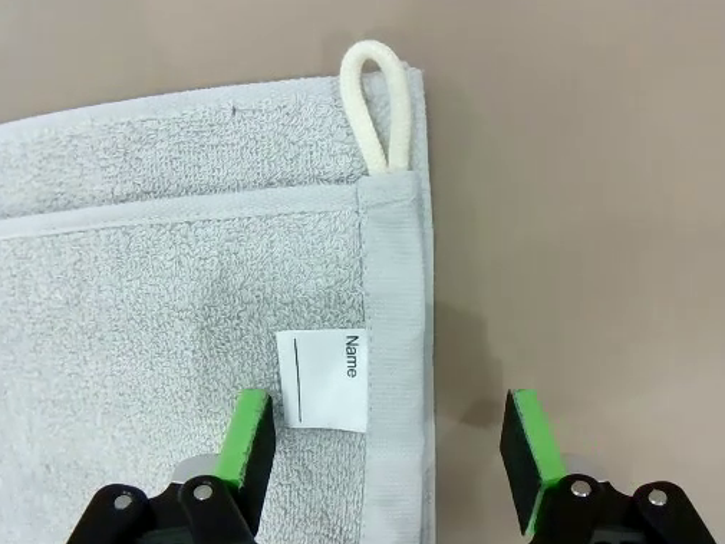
nearer the camera, the point at [250, 396] or the point at [582, 442]	the point at [250, 396]
distance from camera to the white name tag at [323, 381]	15.2 cm
the point at [381, 336] range from camera	14.7 cm
less depth (the point at [702, 418] vs the point at [674, 82])	the point at [674, 82]
the point at [204, 52] camera depth	14.2 cm
